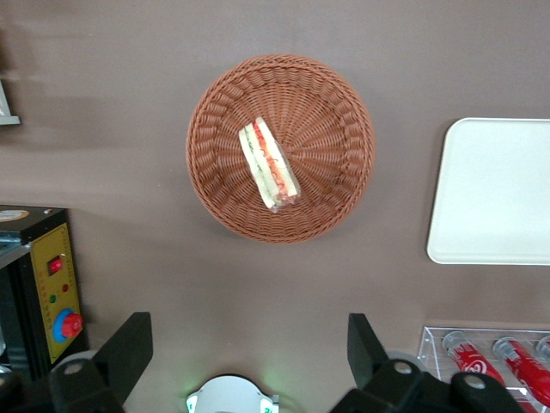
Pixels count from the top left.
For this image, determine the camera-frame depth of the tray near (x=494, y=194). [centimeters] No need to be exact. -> 59 centimeters.
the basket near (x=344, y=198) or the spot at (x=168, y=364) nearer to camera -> The basket near (x=344, y=198).
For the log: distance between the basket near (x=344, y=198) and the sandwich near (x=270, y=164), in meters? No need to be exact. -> 0.14 meters.
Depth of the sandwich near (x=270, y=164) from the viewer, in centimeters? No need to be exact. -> 49 centimeters.
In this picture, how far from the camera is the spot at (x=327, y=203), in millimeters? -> 572 millimeters.
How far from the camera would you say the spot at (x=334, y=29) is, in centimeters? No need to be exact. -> 51 centimeters.
